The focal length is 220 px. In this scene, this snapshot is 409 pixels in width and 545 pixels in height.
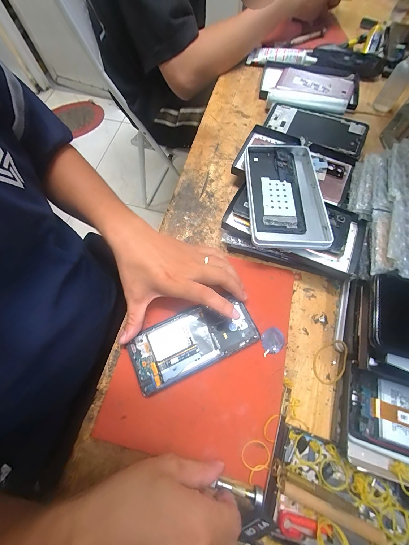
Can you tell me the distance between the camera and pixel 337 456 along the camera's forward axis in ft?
0.784

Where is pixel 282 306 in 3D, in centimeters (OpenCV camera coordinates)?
(10.8, 4.7, 30.7)

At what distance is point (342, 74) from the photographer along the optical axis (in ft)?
1.413

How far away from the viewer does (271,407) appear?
0.257 metres

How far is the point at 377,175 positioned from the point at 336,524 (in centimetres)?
38.9

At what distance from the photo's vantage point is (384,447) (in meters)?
0.220

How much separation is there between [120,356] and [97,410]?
2.50 inches

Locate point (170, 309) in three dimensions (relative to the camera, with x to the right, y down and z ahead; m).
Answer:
(-0.047, 0.050, 0.302)

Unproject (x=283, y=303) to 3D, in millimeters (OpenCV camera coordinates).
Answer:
(110, 43, 308)

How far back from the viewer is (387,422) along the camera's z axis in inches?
8.86

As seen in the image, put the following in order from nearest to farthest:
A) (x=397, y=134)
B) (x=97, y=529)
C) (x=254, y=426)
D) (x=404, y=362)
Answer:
(x=97, y=529), (x=404, y=362), (x=254, y=426), (x=397, y=134)

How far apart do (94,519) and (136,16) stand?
68.2 cm

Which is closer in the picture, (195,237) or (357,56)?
(195,237)

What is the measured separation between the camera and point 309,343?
0.288 meters

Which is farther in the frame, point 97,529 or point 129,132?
point 129,132

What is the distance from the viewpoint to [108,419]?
0.849ft

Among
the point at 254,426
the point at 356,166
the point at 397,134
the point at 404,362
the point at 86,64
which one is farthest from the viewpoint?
the point at 86,64

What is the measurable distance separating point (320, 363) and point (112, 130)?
5.237 ft

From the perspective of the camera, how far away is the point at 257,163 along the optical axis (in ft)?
1.138

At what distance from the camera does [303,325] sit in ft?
0.974

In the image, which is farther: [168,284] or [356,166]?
[356,166]

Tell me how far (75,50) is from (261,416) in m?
1.759

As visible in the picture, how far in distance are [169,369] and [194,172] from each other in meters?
0.313
